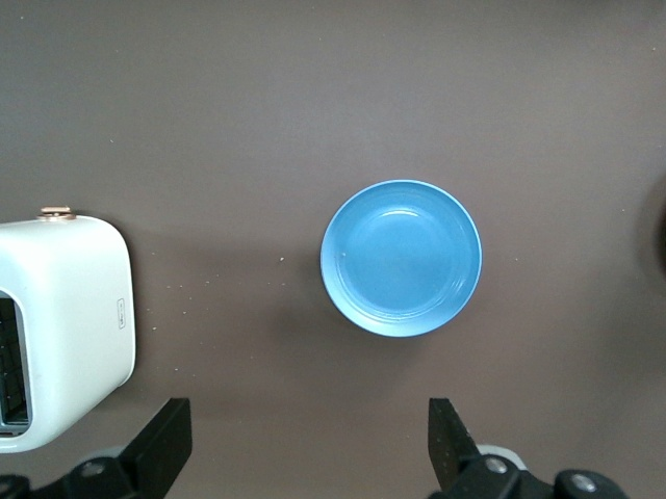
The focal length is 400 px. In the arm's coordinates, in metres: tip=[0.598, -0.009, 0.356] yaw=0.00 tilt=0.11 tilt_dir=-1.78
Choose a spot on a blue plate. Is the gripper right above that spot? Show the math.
Blue plate: at (401, 257)
Where the gripper would land: (334, 249)
Offset right in the image ≈ 0.085 m
Offset up in the image ≈ -0.013 m
Image right, in the arm's axes = (cos(yaw), sin(yaw)) = (cos(0.00), sin(0.00)) = (1.000, 0.000)
Image up, in the arm's axes = (-sin(yaw), cos(yaw)) = (0.000, 1.000)
Move = offset right · image right + offset up · image up = 0.085 · (1.000, 0.000) + (-0.013) · (0.000, 1.000) = (0.085, -0.013) m
Goal = tip + move = (0.598, -0.009) + (0.085, -0.013) = (0.683, -0.022) m
Length of the move = √(0.085² + (-0.013)²) = 0.086 m
Lined up (within 0.02 m)? 0.086 ≥ 0.02, so no
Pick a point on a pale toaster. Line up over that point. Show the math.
Pale toaster: at (62, 312)
Where the gripper would land: (334, 249)
Offset right in the image ≈ -0.262 m
Offset up in the image ≈ -0.033 m
Image right, in the arm's axes = (cos(yaw), sin(yaw)) = (cos(0.00), sin(0.00)) = (1.000, 0.000)
Image up, in the arm's axes = (-sin(yaw), cos(yaw)) = (0.000, 1.000)
Move = offset right · image right + offset up · image up = -0.262 · (1.000, 0.000) + (-0.033) · (0.000, 1.000) = (-0.262, -0.033) m
Goal = tip + move = (0.598, -0.009) + (-0.262, -0.033) = (0.336, -0.042) m
Length of the move = √((-0.262)² + (-0.033)²) = 0.264 m
Lined up before moving (within 0.02 m)? 0.264 ≥ 0.02, so no
